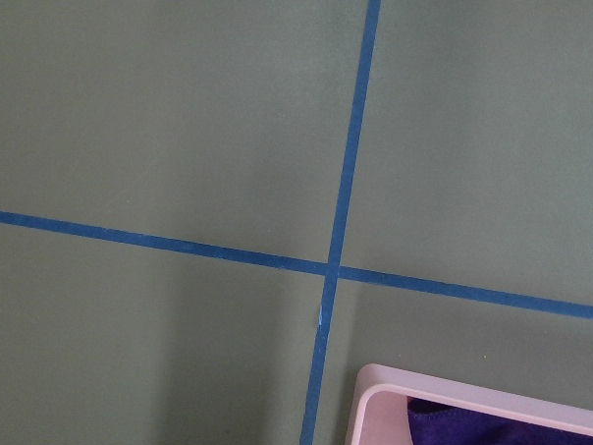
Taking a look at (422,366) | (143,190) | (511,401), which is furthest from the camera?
(143,190)

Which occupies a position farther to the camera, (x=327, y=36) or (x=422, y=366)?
(x=327, y=36)

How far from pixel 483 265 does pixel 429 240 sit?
0.154 ft

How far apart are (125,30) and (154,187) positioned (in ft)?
0.464

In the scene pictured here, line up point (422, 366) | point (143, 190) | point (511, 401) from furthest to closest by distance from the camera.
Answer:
1. point (143, 190)
2. point (422, 366)
3. point (511, 401)

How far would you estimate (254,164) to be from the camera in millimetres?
381

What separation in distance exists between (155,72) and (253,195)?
0.138 m

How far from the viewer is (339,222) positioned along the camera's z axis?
0.373 meters

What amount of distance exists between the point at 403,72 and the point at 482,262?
17.0 centimetres

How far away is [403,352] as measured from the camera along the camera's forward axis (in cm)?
36.1

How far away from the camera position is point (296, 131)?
38.2 cm

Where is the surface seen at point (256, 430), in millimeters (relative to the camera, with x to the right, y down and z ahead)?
(-32, 166, 361)

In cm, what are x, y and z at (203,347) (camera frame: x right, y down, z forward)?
(-7.6, 10.2, 36.9)

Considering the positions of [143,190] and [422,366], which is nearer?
[422,366]

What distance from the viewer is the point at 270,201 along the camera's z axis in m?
0.377

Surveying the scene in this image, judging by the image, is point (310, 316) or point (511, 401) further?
point (310, 316)

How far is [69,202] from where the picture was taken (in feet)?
1.264

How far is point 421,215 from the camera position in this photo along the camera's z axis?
0.371 metres

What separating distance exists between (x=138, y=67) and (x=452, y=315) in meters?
0.335

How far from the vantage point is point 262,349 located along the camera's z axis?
1.203 feet

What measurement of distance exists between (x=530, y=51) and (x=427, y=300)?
223 mm

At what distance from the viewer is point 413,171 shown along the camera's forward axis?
1.227 ft

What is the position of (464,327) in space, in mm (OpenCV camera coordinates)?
(134, 83, 361)
